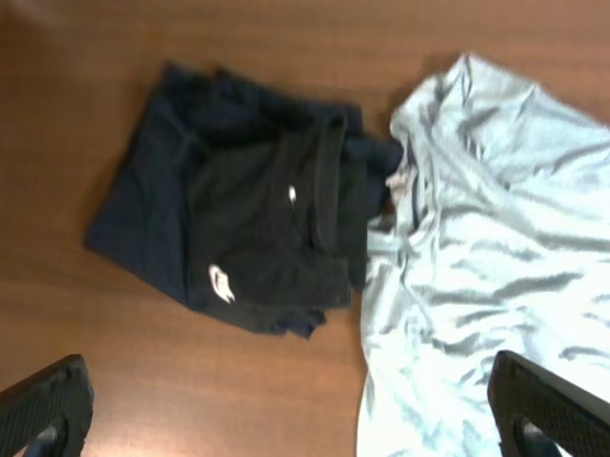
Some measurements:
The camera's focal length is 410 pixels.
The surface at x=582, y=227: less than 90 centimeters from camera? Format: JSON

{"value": true}

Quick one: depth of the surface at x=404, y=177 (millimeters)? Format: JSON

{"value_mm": 450}

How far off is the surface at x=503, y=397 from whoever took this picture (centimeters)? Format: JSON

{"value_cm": 9.1}

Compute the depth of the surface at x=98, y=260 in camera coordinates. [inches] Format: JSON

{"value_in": 19.6}

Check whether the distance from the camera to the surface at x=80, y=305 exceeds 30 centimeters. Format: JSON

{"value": true}

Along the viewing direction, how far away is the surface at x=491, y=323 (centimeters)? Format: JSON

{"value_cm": 44.7}

